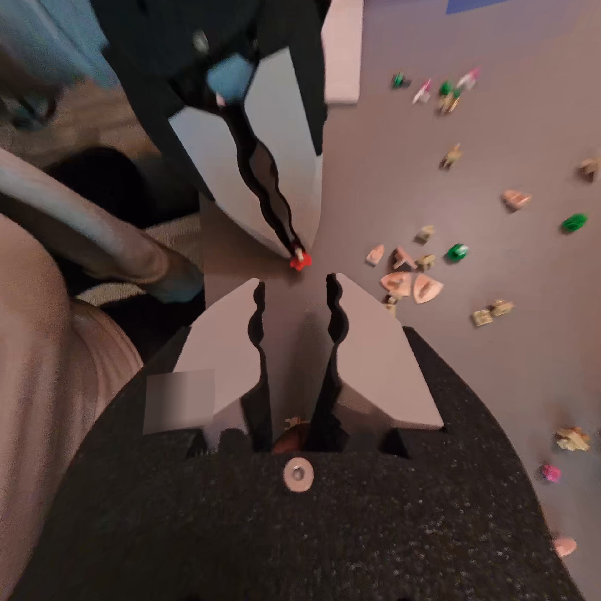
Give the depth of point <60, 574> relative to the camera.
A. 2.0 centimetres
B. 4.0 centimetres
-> B
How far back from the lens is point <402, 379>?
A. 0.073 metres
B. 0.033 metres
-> A
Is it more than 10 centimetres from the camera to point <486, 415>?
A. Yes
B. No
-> B
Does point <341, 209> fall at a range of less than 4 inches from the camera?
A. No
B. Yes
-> A
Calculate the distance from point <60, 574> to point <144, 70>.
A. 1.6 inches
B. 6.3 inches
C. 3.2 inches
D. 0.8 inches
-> B
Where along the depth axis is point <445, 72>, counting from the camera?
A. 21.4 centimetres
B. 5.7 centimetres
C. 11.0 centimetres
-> A
